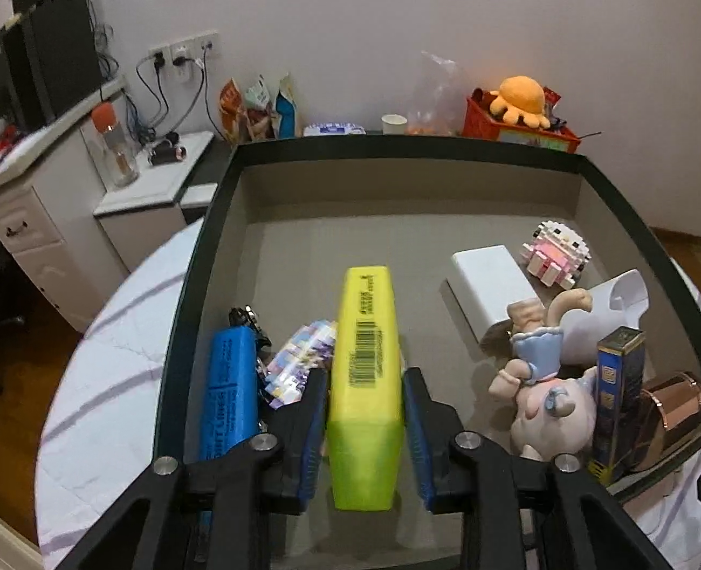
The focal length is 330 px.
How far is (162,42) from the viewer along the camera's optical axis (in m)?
0.70

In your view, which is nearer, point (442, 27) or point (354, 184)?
point (354, 184)

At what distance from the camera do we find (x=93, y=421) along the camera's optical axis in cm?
13.5

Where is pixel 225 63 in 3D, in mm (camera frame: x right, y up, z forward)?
(-387, 677, 801)

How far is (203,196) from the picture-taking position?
0.80m

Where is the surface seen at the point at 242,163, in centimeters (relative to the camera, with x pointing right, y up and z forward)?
(-7.4, 8.2, 20.7)

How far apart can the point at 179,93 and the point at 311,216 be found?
98.7 cm

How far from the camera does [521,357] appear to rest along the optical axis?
12.7cm

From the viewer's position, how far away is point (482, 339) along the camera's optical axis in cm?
16.3

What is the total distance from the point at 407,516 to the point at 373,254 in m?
0.15

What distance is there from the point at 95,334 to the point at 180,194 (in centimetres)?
72.9

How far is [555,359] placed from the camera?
12.1 cm

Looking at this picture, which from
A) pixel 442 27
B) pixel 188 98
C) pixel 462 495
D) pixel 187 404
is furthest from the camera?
pixel 188 98

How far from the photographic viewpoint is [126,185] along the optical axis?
79.4 centimetres

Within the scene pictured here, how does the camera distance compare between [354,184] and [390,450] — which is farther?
[354,184]

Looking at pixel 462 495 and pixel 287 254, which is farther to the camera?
pixel 287 254

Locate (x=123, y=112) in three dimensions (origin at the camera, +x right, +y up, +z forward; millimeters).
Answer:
(-768, 583, 810)

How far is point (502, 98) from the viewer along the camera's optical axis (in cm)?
78.6

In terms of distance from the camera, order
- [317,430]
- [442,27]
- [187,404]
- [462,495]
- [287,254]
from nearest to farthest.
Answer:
[462,495]
[317,430]
[187,404]
[287,254]
[442,27]

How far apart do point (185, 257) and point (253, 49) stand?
0.90 m

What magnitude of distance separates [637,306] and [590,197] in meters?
0.12

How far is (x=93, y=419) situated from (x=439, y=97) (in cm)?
100.1

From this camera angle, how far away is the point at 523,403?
0.12 m
